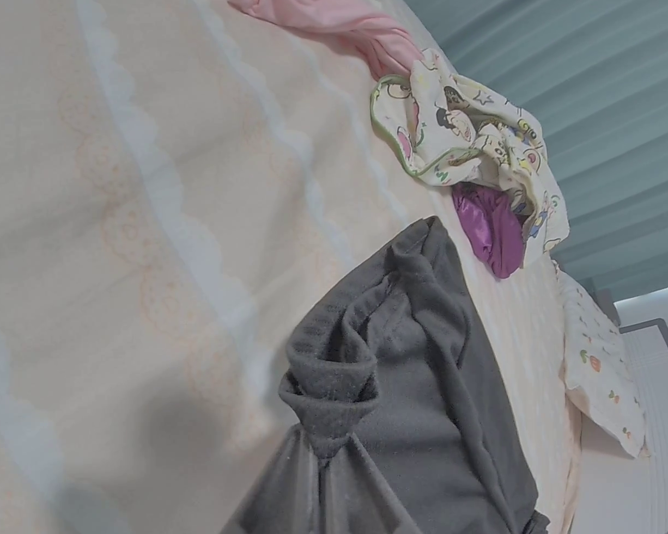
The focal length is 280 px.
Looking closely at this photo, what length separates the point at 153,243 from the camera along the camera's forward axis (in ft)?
0.285

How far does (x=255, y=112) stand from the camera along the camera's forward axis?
13.9cm

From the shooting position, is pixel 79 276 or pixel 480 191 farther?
pixel 480 191

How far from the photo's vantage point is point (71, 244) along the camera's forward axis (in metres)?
0.067

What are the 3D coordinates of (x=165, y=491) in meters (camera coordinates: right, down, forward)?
(-0.051, 0.068, 0.062)

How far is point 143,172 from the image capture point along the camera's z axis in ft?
0.296

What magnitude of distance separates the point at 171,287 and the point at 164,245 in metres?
0.015

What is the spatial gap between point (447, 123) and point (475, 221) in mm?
108

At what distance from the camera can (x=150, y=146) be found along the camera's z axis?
95mm

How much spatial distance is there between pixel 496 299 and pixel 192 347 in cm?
33.5

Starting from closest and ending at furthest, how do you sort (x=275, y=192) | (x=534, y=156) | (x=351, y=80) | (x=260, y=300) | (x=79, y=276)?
1. (x=79, y=276)
2. (x=260, y=300)
3. (x=275, y=192)
4. (x=351, y=80)
5. (x=534, y=156)

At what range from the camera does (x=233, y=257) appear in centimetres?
10.7

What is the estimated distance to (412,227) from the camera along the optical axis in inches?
7.68

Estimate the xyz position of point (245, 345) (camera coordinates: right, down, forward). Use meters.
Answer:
(-0.033, 0.029, 0.099)

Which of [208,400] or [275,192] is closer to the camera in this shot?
[208,400]

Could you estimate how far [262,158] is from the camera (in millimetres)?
133

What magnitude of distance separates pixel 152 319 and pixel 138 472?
4.8cm

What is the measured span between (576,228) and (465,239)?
1.479m

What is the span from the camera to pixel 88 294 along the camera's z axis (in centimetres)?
6.8

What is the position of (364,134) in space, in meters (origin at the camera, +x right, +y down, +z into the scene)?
(0.024, -0.103, 0.210)

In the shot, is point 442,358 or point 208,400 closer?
point 208,400

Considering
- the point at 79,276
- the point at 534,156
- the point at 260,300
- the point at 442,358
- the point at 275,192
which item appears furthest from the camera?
the point at 534,156

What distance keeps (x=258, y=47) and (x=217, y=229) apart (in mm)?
149
